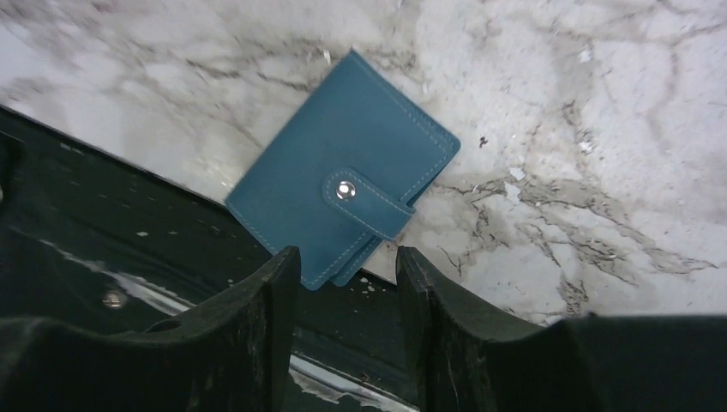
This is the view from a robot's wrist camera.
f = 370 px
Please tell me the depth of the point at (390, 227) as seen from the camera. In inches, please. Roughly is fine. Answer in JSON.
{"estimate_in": 7}
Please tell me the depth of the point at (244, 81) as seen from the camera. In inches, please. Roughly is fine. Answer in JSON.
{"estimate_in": 8}
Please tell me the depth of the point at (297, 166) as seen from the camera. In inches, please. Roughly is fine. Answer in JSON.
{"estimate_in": 7}
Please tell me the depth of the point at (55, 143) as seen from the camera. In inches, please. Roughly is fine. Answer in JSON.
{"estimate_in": 9}
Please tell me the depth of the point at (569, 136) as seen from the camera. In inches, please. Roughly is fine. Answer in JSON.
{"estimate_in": 8}
